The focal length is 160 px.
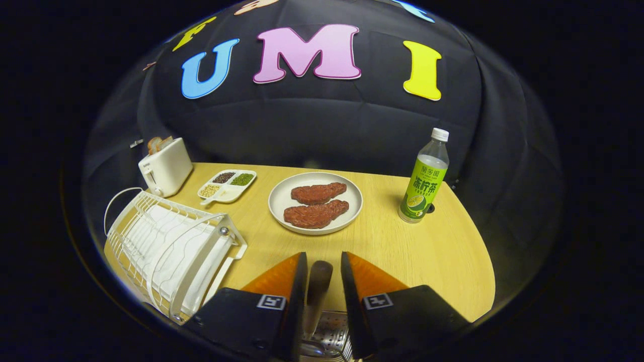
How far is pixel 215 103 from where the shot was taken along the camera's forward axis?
1.427 feet

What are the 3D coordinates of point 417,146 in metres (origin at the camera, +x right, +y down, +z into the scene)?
(0.335, -0.175, 0.520)

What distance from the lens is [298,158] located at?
56.5cm

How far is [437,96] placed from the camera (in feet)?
1.307

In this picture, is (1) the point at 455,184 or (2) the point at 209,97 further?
(1) the point at 455,184

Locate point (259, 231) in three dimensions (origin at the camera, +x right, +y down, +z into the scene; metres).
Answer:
(-0.127, 0.095, 0.286)

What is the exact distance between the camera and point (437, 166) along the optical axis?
22.5 cm

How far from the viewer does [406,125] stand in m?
0.478

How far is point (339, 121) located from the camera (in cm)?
48.4

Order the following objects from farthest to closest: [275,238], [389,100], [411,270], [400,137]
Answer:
[400,137] > [389,100] > [275,238] > [411,270]

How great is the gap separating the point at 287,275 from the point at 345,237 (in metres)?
0.189

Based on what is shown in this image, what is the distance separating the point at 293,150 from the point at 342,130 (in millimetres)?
185

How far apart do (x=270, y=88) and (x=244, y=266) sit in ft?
1.834

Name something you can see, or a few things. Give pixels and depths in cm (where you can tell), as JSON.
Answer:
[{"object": "white wire dish rack", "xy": [166, 246]}, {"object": "green-labelled bottle", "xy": [425, 181], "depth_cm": 24.5}, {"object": "white toaster", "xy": [165, 167]}, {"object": "pale round plate", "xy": [277, 197], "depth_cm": 35.5}, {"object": "perforated metal basket", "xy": [333, 333]}, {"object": "brown spoon handle", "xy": [319, 284]}]

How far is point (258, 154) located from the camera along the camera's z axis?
564 mm

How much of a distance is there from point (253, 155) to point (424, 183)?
56.1 cm

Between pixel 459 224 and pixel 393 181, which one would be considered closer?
pixel 459 224

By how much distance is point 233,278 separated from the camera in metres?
0.193
